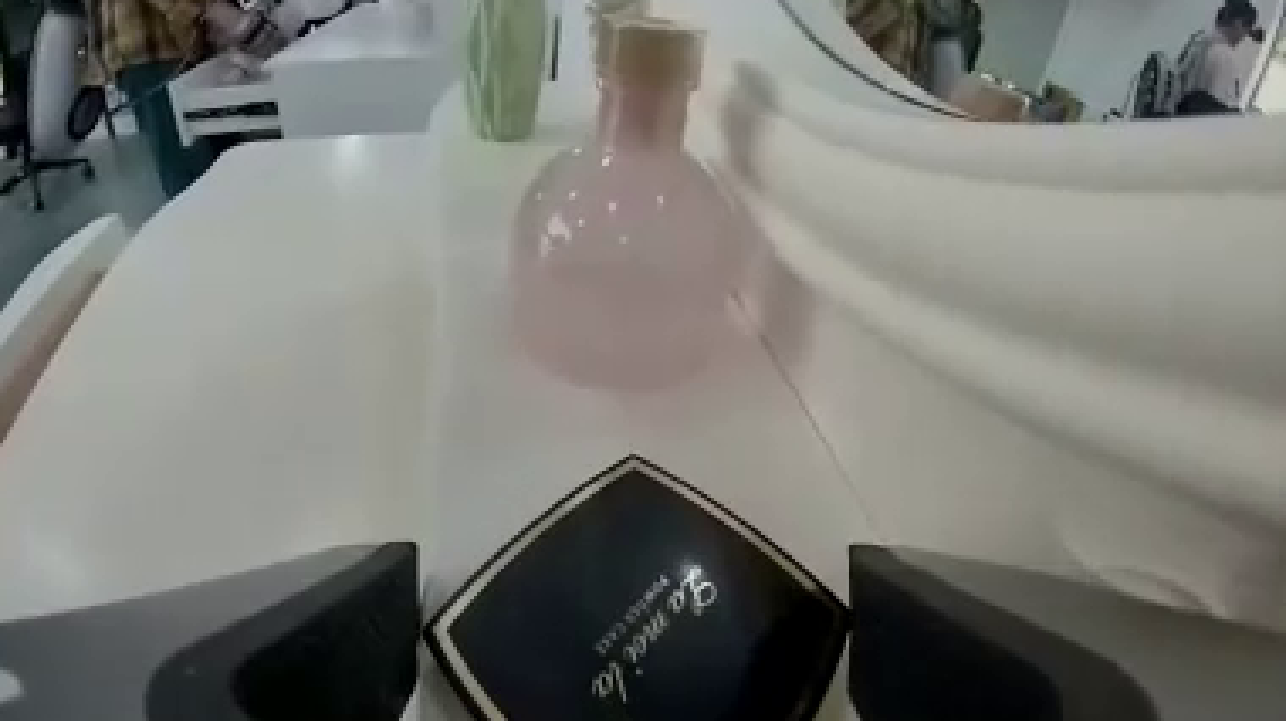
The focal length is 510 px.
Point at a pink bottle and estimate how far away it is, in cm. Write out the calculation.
Pixel: (624, 242)
Edge pixels: (626, 18), (626, 387)
Apparent span = 387 - 18 = 369 px
Physical span ≈ 11.3 cm
Distance from the camera = focal length * physical span / apparent span = 510 * 11.3 / 369 = 15.6 cm
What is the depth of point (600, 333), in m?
0.166
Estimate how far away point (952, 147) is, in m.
0.084
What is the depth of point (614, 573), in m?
0.101
